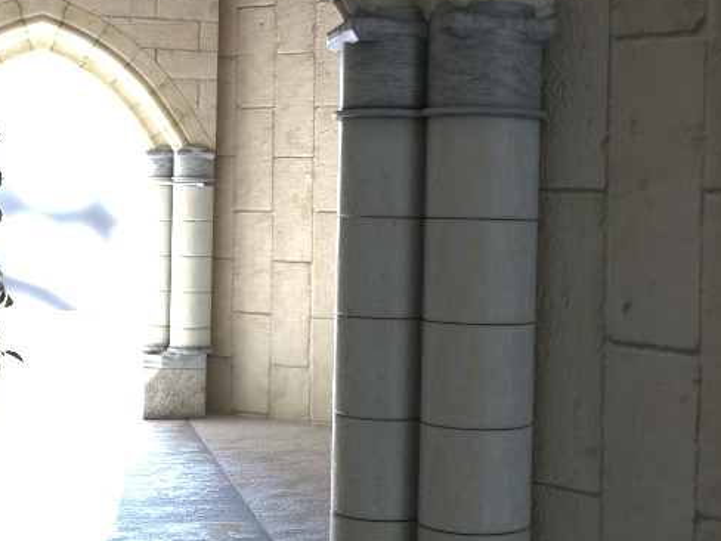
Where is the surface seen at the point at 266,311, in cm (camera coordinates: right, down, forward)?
(-61, 27, 862)

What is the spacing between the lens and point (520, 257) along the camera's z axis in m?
2.90

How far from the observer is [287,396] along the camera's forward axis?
855cm

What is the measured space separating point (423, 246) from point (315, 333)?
5.46m

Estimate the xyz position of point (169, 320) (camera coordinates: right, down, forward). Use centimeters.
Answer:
(-126, 32, 866)

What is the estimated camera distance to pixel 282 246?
855 cm

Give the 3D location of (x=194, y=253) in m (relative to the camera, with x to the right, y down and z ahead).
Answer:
(-1.07, -0.11, 8.51)

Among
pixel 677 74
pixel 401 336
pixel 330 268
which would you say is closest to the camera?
pixel 677 74

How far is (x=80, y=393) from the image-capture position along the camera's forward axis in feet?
31.8

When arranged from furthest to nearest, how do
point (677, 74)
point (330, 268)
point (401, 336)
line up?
point (330, 268) > point (401, 336) > point (677, 74)

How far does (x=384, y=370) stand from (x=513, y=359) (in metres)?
0.30

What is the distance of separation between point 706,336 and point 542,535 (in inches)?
25.7

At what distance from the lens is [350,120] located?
9.93 ft

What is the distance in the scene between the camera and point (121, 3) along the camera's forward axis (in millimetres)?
8376

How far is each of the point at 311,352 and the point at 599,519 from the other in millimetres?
5600

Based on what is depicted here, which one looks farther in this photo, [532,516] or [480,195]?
[532,516]

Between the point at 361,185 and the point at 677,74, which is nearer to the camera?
the point at 677,74

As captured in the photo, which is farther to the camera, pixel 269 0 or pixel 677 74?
pixel 269 0

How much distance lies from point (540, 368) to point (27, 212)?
7688mm

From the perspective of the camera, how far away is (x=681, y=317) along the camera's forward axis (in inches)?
108

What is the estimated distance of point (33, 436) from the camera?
7.73m

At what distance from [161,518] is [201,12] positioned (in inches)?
155

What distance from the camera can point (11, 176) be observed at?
10.1 metres
